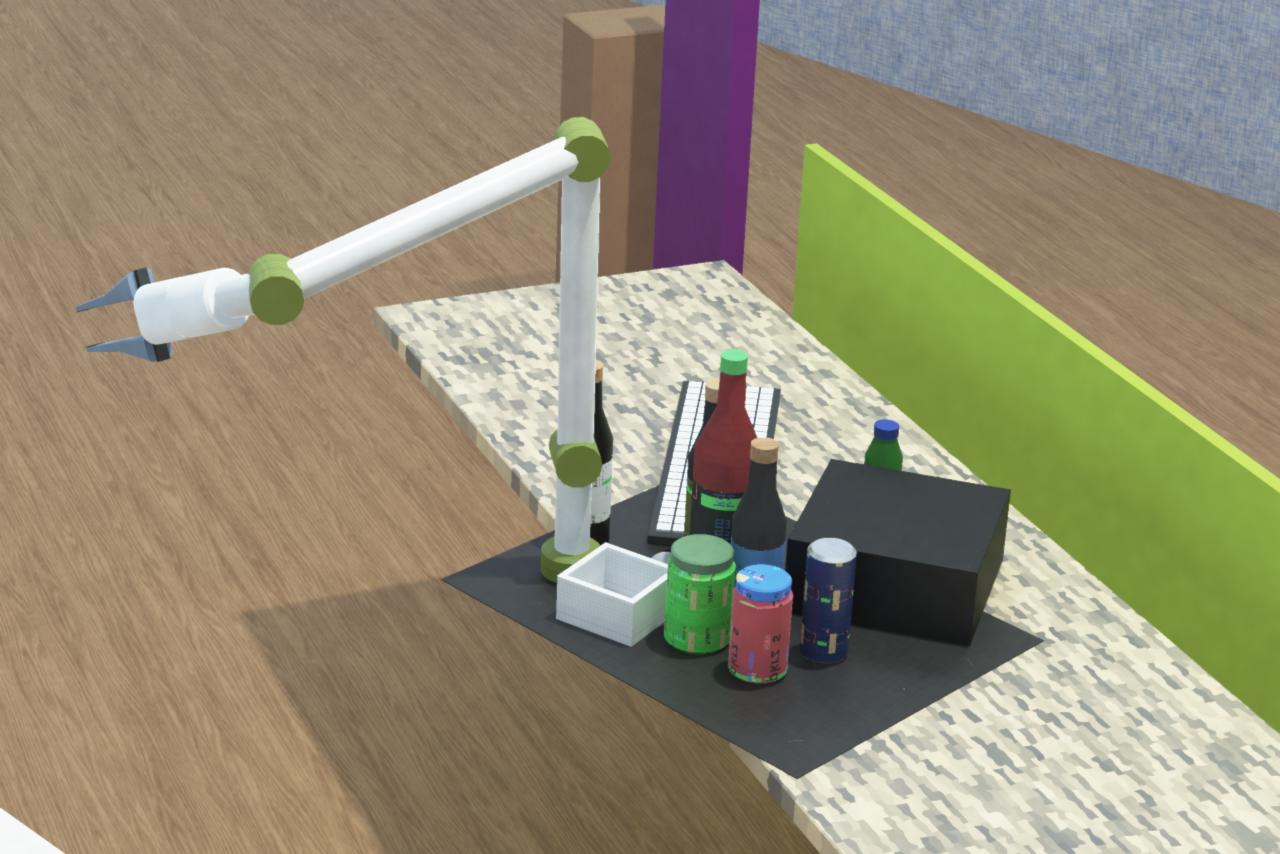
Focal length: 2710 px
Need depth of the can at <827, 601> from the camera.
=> 9.6 ft.
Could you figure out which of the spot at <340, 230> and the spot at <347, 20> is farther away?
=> The spot at <347, 20>.
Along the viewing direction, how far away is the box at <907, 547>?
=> 9.9 ft.
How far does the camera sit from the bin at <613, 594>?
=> 9.8 ft.
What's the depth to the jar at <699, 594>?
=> 9.6 ft.
